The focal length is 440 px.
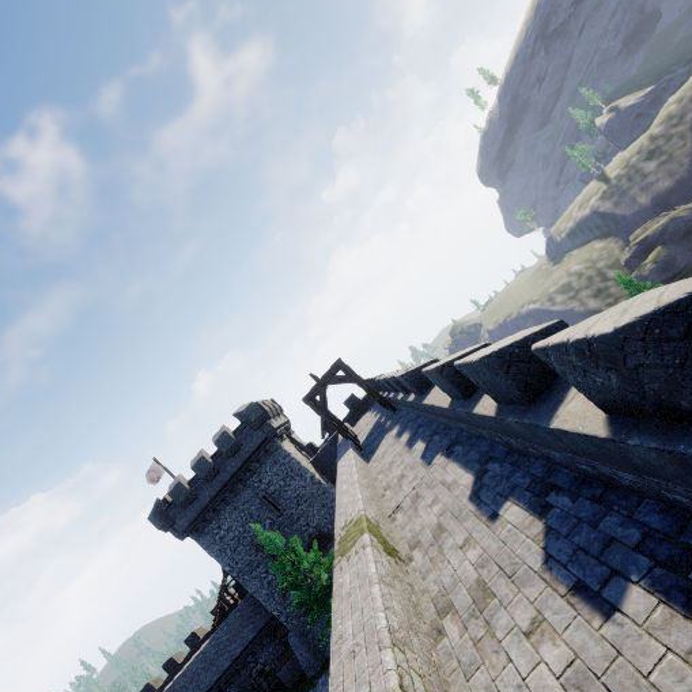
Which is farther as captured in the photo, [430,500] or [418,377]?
[418,377]

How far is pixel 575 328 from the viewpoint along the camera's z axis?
4130 mm

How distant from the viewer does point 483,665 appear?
4751 millimetres

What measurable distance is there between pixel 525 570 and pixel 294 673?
3639cm

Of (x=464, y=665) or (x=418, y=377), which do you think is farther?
(x=418, y=377)

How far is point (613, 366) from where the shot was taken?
11.4 feet

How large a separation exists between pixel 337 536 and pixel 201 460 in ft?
83.4

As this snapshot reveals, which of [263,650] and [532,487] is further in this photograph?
[263,650]

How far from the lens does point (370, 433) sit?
2645 cm

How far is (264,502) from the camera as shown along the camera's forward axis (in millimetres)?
32992

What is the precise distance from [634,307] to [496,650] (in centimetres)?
392

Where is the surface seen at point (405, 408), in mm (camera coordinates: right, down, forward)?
(2715, 2922, 19794)

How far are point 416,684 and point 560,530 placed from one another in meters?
2.49

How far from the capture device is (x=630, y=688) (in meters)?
3.32

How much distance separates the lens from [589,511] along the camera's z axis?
17.0ft

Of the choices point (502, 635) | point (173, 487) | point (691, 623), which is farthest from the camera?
point (173, 487)

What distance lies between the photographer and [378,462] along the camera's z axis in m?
17.7

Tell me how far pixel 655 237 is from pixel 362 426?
72.4 meters

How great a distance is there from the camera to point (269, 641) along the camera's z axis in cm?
3545

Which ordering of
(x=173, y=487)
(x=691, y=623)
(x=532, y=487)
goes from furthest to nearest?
(x=173, y=487) > (x=532, y=487) > (x=691, y=623)

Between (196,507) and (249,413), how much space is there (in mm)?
8185

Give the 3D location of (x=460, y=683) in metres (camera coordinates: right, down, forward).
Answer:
(1.28, 3.80, 4.80)

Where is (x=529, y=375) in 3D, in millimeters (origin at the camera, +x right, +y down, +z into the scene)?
(2548, 439, 6091)
